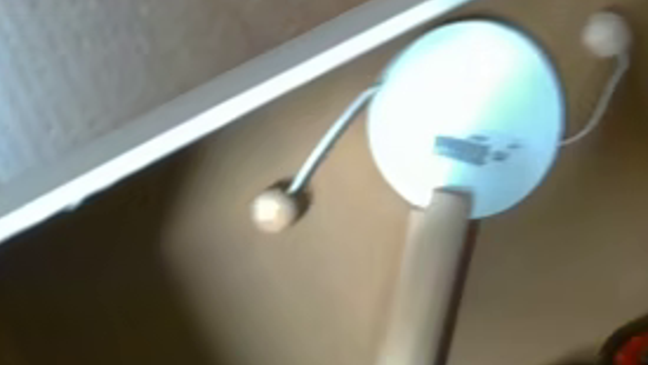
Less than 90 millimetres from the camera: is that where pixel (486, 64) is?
Nope
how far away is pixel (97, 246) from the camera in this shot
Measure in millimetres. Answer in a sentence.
The depth of pixel (97, 246) is 195 millimetres.
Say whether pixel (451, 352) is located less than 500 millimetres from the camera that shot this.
Yep
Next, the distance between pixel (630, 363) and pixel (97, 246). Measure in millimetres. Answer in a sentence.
Going straight from pixel (630, 363) to pixel (97, 246) covers 143 millimetres.
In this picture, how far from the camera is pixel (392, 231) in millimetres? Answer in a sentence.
Measured from the camera, pixel (392, 231) is 207 millimetres away.
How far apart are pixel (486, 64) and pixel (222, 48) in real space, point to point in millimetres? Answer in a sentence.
The segment joining pixel (486, 64) and pixel (222, 48) has a length of 68 millimetres.
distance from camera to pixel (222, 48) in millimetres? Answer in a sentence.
Pixel (222, 48) has a depth from the camera of 195 millimetres.
